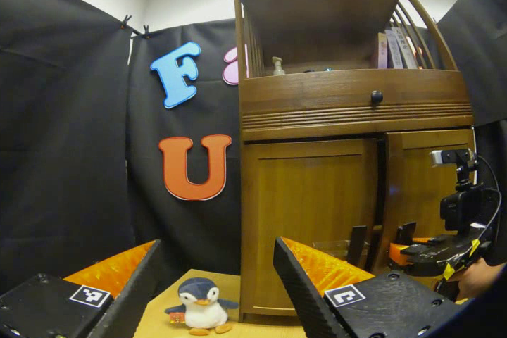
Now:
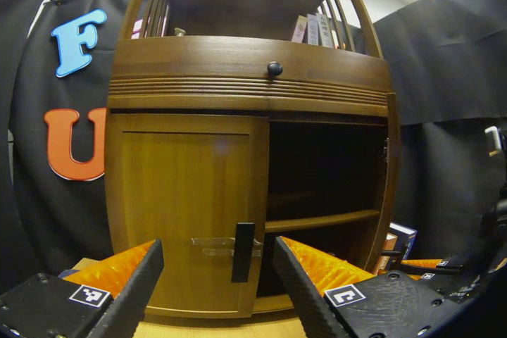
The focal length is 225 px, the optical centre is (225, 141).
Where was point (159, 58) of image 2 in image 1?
[280, 94]
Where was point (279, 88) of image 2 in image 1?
[381, 112]
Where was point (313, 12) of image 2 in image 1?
[388, 26]
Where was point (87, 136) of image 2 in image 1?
[202, 161]
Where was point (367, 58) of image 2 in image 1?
[445, 73]
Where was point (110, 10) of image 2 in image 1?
[202, 42]
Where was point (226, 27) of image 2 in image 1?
[315, 49]
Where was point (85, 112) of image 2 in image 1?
[198, 139]
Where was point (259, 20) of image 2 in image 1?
[343, 39]
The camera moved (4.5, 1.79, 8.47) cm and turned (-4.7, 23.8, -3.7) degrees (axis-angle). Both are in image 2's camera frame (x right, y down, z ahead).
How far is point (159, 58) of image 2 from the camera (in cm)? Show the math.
Same point in image 1: (280, 94)
Lens distortion: too large to triangulate
Depth ≈ 32.8 cm
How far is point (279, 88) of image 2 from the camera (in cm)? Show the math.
Same point in image 1: (381, 112)
Lens distortion: too large to triangulate
Depth ≈ 34.2 cm
